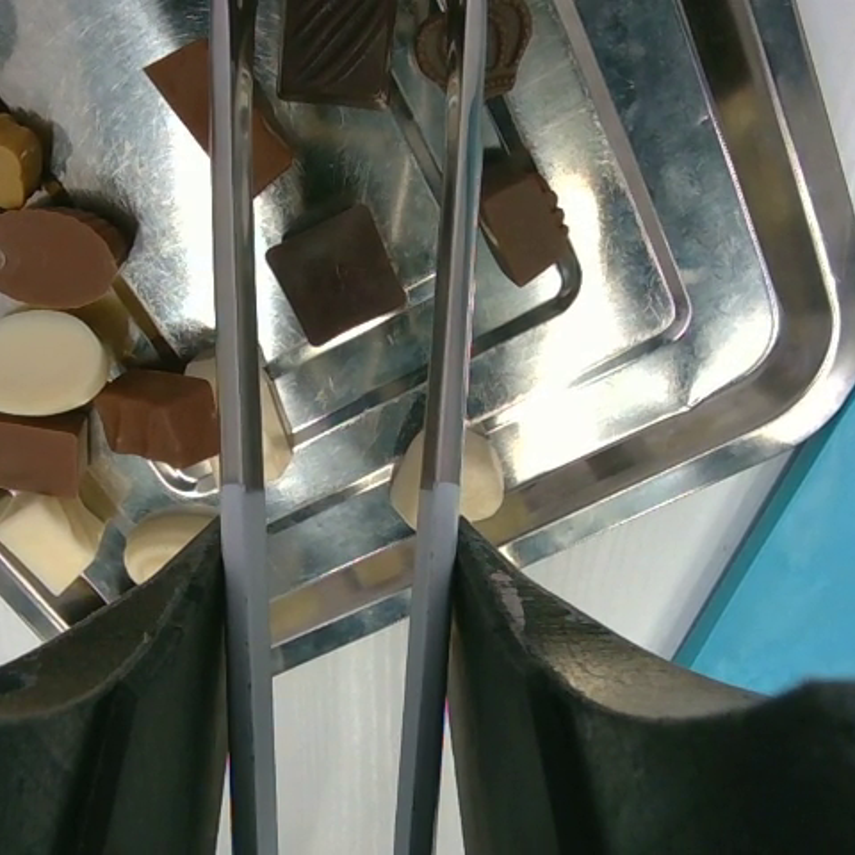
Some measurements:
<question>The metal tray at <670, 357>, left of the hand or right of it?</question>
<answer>right</answer>
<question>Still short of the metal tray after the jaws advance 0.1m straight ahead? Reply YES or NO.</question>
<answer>NO</answer>
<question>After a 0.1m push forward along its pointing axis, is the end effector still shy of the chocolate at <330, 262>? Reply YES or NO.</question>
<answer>NO</answer>
